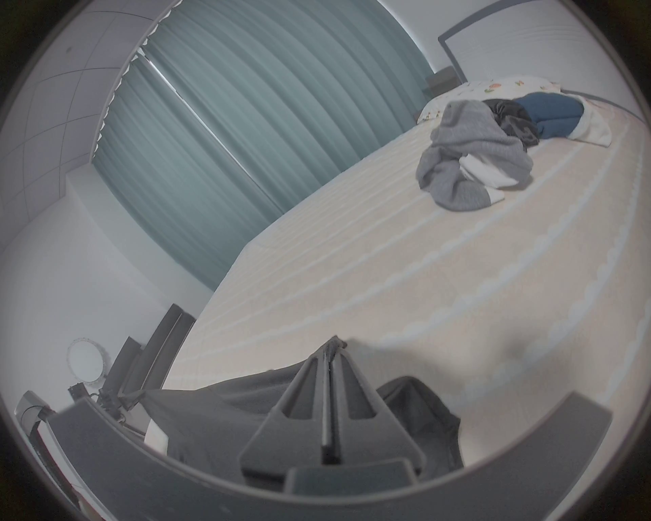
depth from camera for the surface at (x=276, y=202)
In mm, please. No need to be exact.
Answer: 1475 mm
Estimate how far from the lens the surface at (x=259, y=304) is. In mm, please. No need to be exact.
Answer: 442 mm
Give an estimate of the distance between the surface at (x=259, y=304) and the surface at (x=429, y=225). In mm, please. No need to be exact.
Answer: 425 mm
